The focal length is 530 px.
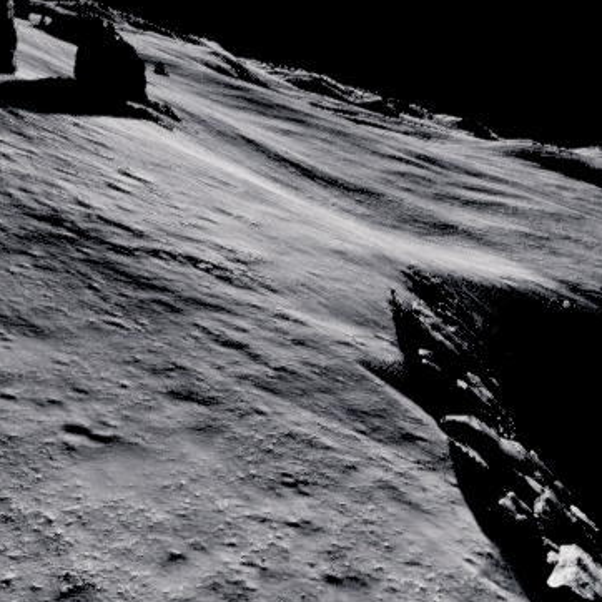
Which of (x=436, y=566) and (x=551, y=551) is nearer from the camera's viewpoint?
(x=436, y=566)

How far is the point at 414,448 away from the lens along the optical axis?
11.8 metres

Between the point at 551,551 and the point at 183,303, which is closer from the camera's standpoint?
the point at 551,551

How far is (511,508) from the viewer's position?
10.9 metres

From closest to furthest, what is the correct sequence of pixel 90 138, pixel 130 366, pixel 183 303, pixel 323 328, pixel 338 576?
pixel 338 576
pixel 130 366
pixel 183 303
pixel 323 328
pixel 90 138

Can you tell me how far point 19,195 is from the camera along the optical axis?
18.9 metres

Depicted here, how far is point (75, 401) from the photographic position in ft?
33.8

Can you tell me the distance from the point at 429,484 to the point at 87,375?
7.60 meters

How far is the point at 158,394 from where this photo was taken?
11.2 m

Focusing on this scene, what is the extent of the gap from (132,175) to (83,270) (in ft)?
39.4

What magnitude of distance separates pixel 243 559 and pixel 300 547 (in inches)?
38.9

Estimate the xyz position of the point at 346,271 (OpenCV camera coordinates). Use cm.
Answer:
(209, -126, 2387)

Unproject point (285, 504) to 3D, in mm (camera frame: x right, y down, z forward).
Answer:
(-268, 3616, 9270)

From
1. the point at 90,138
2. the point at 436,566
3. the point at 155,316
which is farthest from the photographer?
the point at 90,138

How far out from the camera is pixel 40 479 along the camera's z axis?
8427 millimetres

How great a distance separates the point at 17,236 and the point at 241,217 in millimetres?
11767

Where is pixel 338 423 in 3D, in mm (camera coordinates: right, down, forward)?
(897, 2900, 12382)

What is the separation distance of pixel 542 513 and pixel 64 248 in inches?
580

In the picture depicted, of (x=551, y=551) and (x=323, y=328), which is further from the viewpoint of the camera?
(x=323, y=328)

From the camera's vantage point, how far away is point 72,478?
861cm

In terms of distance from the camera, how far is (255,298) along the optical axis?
685 inches

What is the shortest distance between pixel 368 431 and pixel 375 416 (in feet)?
2.38

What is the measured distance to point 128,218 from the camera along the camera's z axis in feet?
66.5
